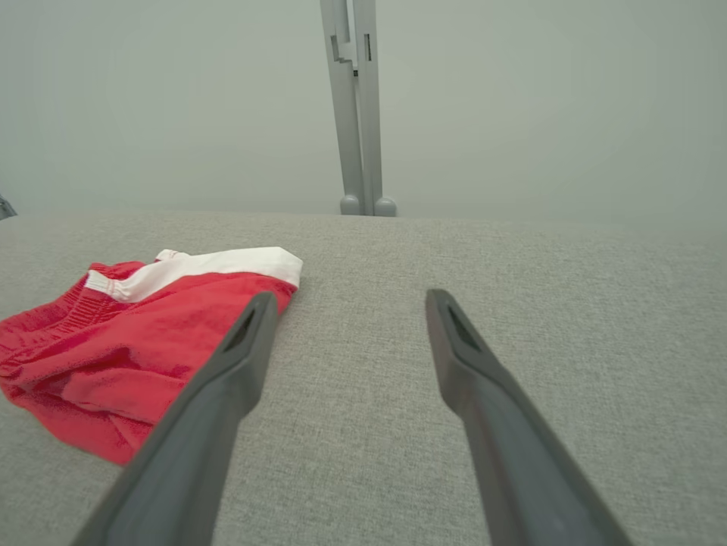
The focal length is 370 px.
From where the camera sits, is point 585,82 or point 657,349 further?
point 585,82

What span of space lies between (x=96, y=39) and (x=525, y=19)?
2.285 feet

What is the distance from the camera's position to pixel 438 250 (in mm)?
334

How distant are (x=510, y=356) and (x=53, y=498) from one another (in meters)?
0.271

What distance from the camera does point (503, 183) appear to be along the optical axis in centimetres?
62.0

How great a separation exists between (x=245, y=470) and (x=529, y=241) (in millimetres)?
287

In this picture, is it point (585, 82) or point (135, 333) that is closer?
point (135, 333)

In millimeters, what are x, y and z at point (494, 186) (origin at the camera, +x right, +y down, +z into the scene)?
(214, -140, 627)

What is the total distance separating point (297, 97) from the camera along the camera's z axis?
0.613 metres

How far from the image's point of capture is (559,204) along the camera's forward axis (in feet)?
2.033

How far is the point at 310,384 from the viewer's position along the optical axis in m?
0.228

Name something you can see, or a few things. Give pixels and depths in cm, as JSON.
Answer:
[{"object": "grey metal post", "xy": [343, 114], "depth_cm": 61.4}]

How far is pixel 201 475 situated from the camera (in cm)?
6.2

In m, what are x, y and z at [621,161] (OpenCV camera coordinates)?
(0.372, -0.160, 0.561)

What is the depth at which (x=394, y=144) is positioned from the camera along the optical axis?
62.0 cm

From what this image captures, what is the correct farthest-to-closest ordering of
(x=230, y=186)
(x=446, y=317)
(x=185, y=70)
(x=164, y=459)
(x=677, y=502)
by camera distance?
(x=230, y=186), (x=185, y=70), (x=677, y=502), (x=446, y=317), (x=164, y=459)

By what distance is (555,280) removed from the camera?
0.955 ft

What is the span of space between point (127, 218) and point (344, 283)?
324 millimetres
